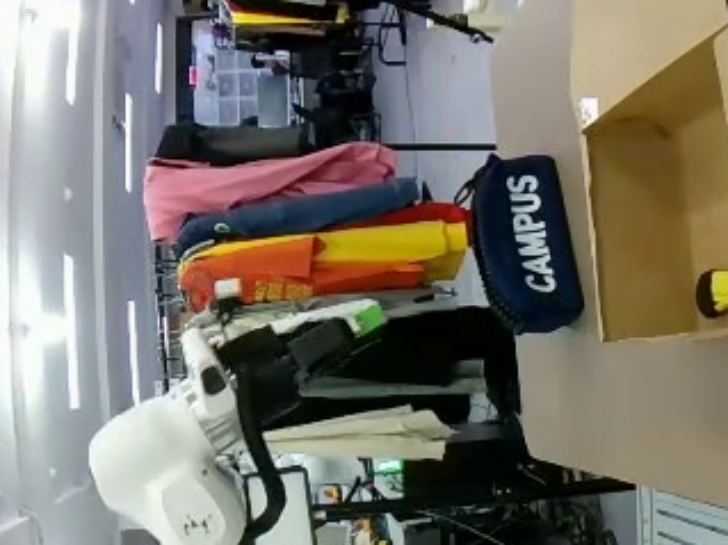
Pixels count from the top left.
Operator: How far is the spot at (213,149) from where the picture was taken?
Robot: Approximately 226.0 cm.
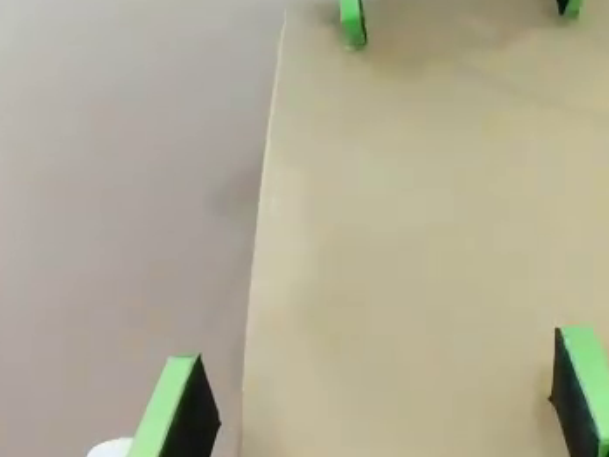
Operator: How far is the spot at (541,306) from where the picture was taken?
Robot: Approximately 16.1 cm.
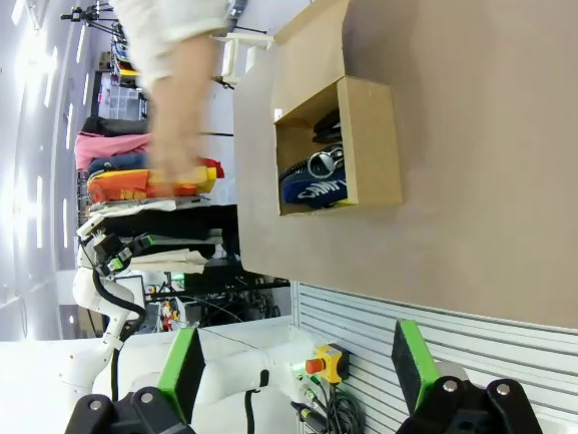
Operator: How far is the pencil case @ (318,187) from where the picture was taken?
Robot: Approximately 57.7 cm.
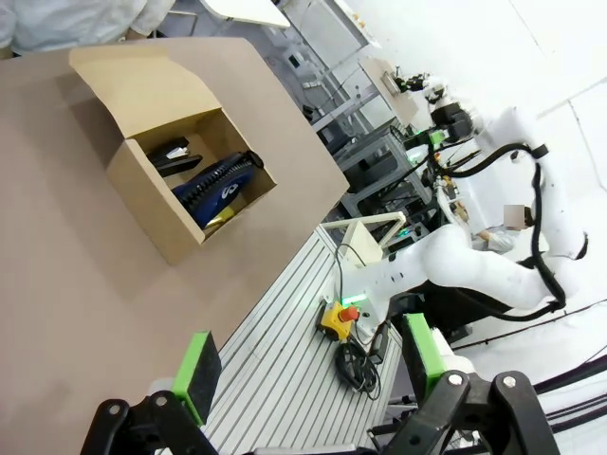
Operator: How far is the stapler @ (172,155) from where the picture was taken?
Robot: Approximately 54.6 cm.
